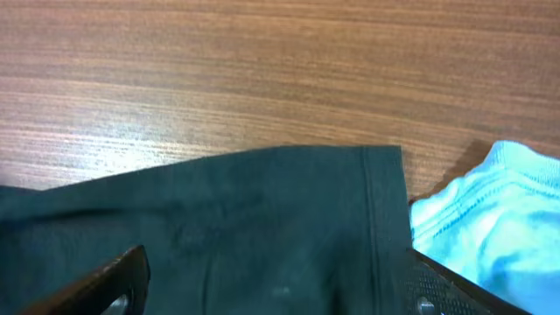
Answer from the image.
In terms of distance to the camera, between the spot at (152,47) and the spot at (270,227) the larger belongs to the spot at (152,47).
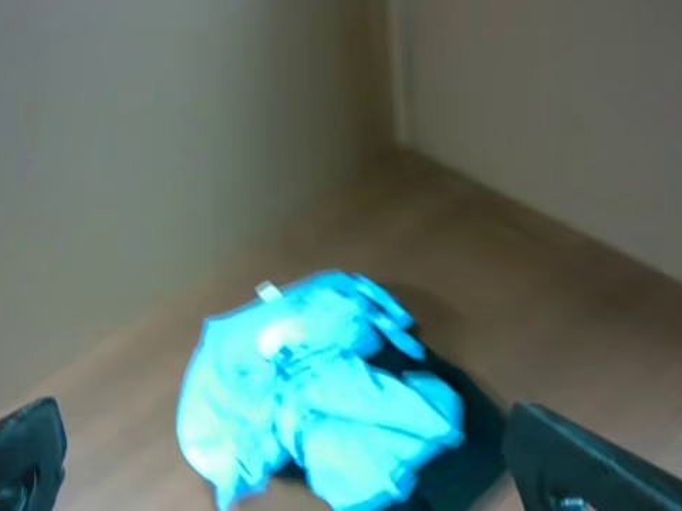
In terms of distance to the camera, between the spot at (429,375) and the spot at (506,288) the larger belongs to the spot at (506,288).
